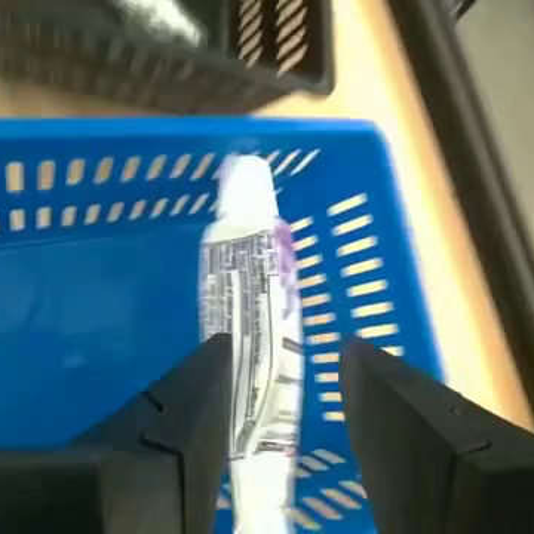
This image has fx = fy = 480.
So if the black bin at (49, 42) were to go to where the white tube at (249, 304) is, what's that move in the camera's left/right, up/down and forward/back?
5.5 centimeters right, 7.1 centimeters down and 1.3 centimeters back.
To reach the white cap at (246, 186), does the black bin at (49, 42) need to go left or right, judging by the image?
Right.
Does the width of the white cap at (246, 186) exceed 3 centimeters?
No.
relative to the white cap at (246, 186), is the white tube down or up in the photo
Down.
